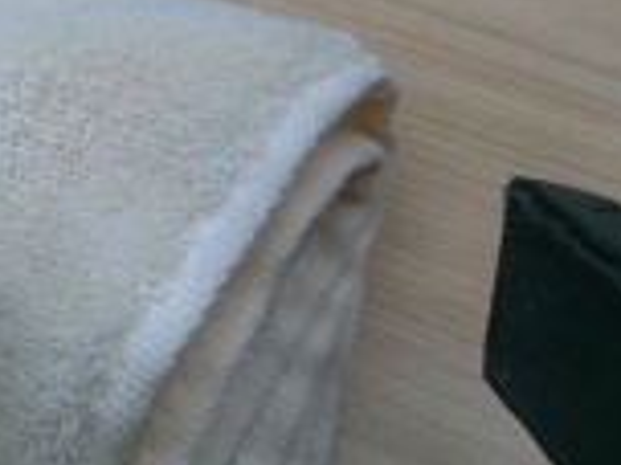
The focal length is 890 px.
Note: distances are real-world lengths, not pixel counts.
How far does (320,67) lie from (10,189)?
0.134 ft

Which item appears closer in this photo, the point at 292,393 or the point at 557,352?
the point at 557,352

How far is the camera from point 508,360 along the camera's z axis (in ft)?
0.337

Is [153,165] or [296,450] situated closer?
[153,165]

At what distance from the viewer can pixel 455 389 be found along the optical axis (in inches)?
5.86

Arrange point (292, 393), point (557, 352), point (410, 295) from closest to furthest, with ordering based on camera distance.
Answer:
point (557, 352)
point (292, 393)
point (410, 295)

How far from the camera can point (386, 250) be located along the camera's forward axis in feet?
0.530

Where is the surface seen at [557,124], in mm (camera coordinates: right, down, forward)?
(44, -20, 175)

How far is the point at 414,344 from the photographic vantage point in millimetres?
153

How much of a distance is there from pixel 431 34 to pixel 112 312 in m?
0.113

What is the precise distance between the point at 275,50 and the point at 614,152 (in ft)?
0.279

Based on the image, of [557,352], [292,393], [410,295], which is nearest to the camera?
[557,352]

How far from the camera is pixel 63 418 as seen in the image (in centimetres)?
9.2

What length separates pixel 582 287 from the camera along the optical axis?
0.088 meters

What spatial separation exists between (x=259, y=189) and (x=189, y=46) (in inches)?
0.95

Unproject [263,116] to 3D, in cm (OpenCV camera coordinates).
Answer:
(-0.6, -1.4, 10.4)

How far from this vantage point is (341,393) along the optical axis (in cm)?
13.6

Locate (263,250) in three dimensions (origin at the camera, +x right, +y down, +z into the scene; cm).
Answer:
(-0.6, 0.2, 10.3)

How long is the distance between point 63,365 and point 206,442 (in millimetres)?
23

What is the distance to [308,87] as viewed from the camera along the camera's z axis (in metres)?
0.107

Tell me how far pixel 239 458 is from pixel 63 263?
3.6 cm

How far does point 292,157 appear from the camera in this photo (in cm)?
10.1
